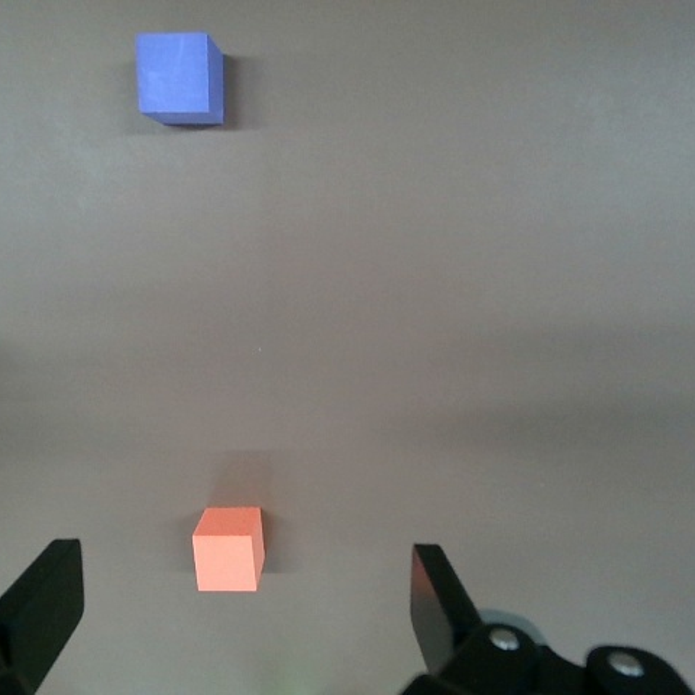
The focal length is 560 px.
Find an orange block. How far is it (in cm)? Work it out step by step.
Location: (229, 549)
Opposite edges: (228, 508), (228, 590)
Apparent span = 590 - 508 = 82 px
Physical span ≈ 8.0 cm
Depth = focal length * physical span / apparent span = 560 * 8.0 / 82 = 54.6 cm
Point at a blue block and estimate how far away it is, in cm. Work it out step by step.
Location: (180, 65)
Opposite edges: (138, 79), (222, 77)
Apparent span = sqrt((222 - 138)^2 + (79 - 77)^2) = 84 px
Physical span ≈ 7.1 cm
Depth = focal length * physical span / apparent span = 560 * 7.1 / 84 = 47.3 cm
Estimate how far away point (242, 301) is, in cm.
55.5
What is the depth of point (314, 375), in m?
0.57
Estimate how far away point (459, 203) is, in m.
0.52
